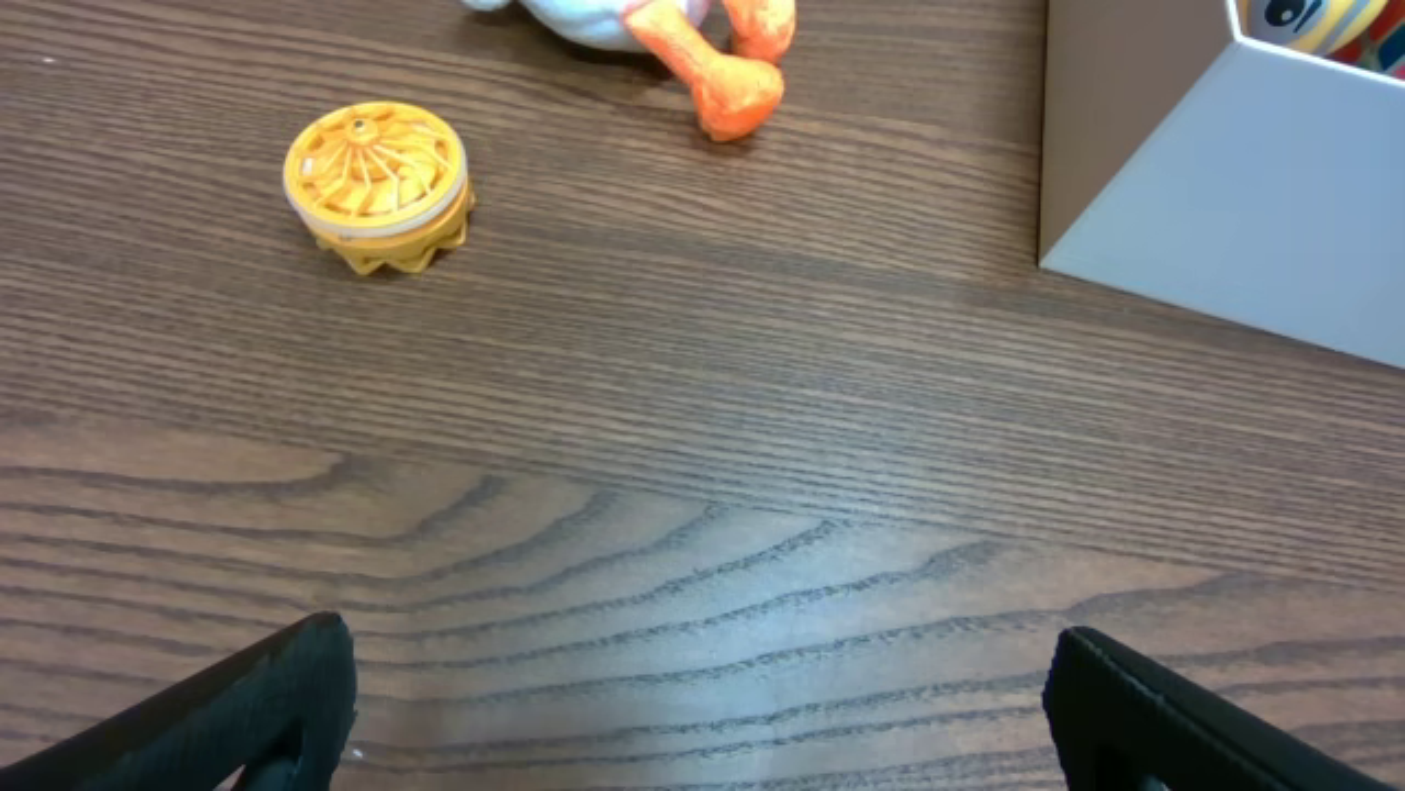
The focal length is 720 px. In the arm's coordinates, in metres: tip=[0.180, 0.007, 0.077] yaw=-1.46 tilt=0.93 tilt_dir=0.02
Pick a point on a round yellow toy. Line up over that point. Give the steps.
Round yellow toy: at (378, 187)
Going straight down, the gripper lands at: (655, 698)
Offset right in the picture ≈ -0.085 m
Offset up in the picture ≈ 0.131 m
Picture right, in the arm's axes = (cos(yaw), sin(yaw)) = (cos(-1.46), sin(-1.46)) = (0.111, -0.994)
Picture up, in the arm's axes = (-sin(yaw), cos(yaw)) = (0.994, 0.111)
Move = offset right × picture right + offset up × picture up = -0.085 × (0.111, -0.994) + 0.131 × (0.994, 0.111) = (0.121, 0.099) m
Goal = tip + move = (0.180, 0.007) + (0.121, 0.099) = (0.301, 0.106) m
Distance to move = √(0.121² + 0.099²) = 0.156 m
Lined up already (within 0.02 m)? 0.156 ≥ 0.02, so no
